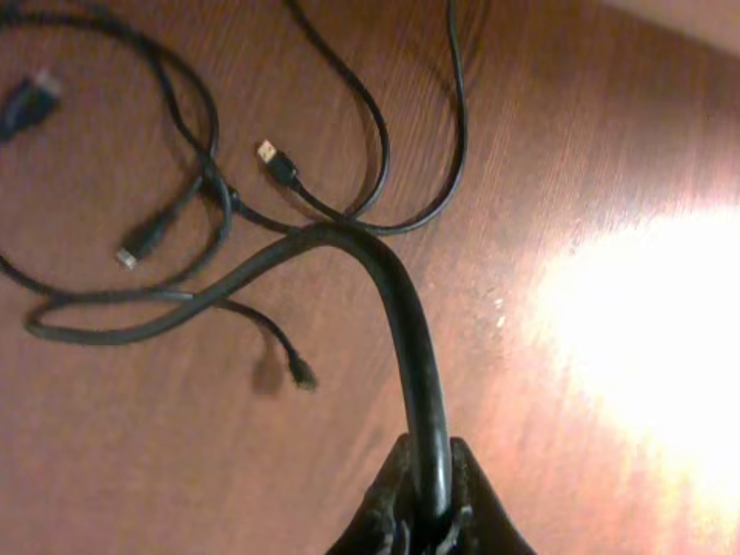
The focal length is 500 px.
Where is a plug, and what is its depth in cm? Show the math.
Pixel: (30, 107)
Opposite edges: (11, 93), (39, 122)
Size in pixels = √((39 - 11)² + (122 - 93)²) = 40 px
True size ≈ 2.5 cm
Depth = focal length × true size / size in pixels = 500 × 2.5 / 40 = 31.2 cm
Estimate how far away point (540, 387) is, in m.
0.368
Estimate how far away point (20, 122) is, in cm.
32.4
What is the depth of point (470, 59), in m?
0.390
